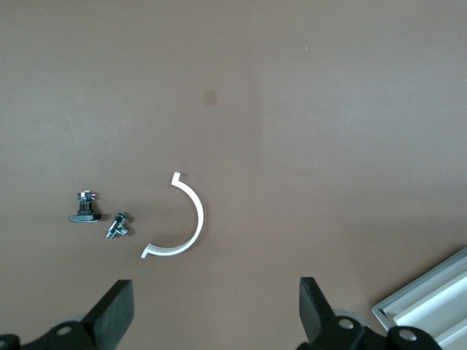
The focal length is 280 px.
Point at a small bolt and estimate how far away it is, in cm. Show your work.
Position in the image: (118, 227)
Opposite edges: (114, 237), (127, 215)
Apparent span = √((127 − 114)² + (237 − 215)²) = 26 px
Real span ≈ 5.6 cm
Distance = focal length × real span / apparent span = 280 × 5.6 / 26 = 60.3 cm
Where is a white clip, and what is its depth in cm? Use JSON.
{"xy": [200, 214], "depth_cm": 59.3}
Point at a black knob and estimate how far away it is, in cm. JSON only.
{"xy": [87, 207], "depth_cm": 59.7}
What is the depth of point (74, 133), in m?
0.592
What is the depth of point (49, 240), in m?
0.618
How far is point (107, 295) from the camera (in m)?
0.131
